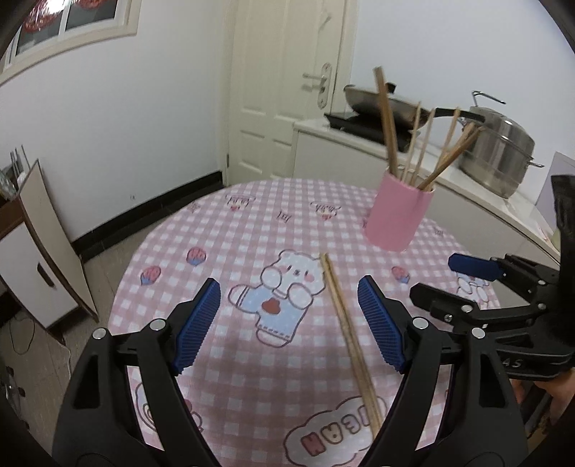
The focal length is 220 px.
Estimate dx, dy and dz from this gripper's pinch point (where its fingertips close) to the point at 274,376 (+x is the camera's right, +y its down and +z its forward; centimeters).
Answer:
(-1.3, 10.1, 3.0)

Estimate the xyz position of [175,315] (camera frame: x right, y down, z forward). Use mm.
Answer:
(-47, 39, 78)

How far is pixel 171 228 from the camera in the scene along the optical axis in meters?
0.300

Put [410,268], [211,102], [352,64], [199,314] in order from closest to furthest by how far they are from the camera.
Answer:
[199,314], [410,268], [352,64], [211,102]

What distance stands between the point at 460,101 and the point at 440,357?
3.392ft

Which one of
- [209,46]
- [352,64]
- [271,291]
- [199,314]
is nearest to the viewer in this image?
[199,314]

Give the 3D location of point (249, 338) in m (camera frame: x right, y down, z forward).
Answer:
(-0.038, 0.112, 0.189)

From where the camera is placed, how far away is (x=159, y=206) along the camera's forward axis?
1.452 meters

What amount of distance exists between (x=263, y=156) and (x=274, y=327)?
138.1 centimetres

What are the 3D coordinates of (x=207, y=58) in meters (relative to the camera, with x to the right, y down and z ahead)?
(-0.579, -1.145, 1.174)

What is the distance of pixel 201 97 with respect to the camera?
132.7 centimetres

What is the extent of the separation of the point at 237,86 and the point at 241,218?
1389 mm

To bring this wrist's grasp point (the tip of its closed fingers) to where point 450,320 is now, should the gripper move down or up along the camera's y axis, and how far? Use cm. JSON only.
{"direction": "down", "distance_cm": 2.4}

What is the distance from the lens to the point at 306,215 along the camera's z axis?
1.195ft

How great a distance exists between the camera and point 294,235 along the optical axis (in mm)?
320

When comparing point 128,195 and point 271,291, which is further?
point 128,195

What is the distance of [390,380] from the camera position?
0.157m

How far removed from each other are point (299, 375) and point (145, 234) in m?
1.484

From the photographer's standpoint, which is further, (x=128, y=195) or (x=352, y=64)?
(x=128, y=195)

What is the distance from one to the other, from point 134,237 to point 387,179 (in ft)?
4.983

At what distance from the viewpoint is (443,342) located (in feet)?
0.201

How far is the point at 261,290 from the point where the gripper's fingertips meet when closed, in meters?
0.119

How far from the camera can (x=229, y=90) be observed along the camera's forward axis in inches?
54.00

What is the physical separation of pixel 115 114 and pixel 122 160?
1.004 feet

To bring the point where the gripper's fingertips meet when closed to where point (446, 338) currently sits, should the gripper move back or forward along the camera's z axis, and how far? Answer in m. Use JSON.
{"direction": "back", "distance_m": 0.068}

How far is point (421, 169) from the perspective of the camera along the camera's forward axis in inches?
18.73

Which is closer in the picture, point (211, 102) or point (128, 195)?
point (128, 195)
